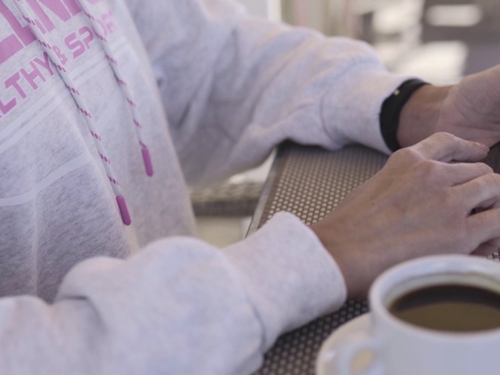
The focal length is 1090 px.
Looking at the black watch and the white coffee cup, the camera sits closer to the white coffee cup.
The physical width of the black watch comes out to 1.8 cm.
